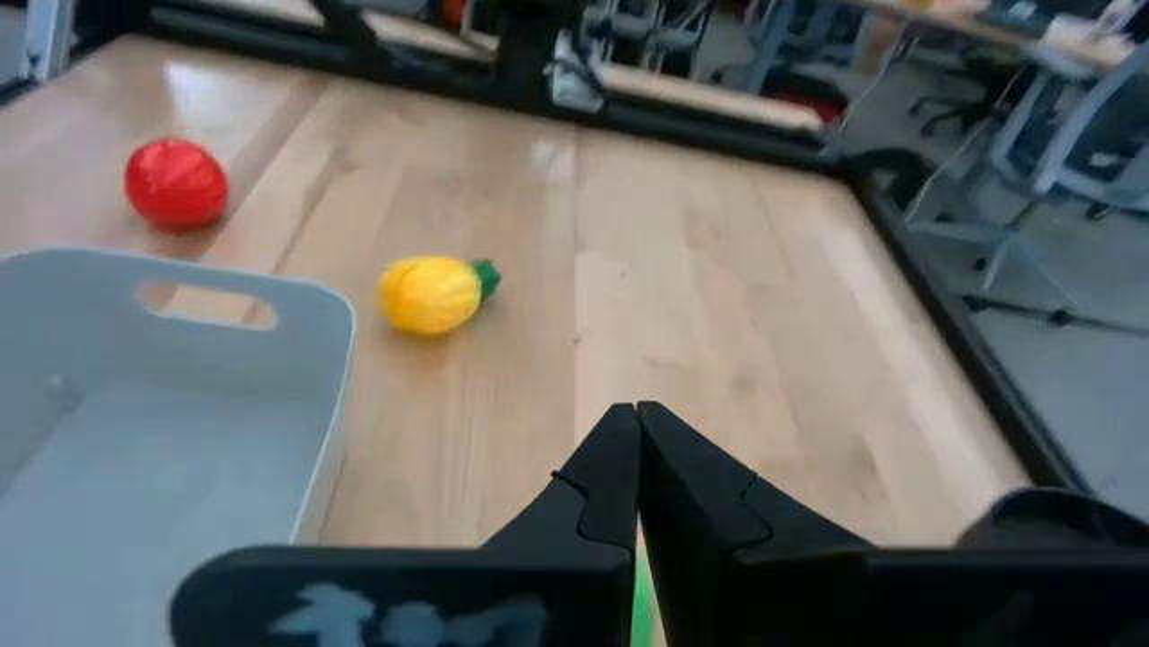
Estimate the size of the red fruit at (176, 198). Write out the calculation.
True span ≈ 5.7 cm
Endpoints: (176, 139), (176, 232)
Span in the image = 232 − 139 = 93 px
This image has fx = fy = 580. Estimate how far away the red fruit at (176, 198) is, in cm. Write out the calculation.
Depth = focal length × true span / span in the image = 580 × 5.7 / 93 = 35.5 cm
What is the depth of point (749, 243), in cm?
50.2
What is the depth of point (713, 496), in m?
0.068
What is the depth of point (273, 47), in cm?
53.7
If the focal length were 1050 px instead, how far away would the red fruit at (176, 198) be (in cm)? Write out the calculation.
Depth = focal length × true span / span in the image = 1050 × 5.7 / 93 = 64.4 cm
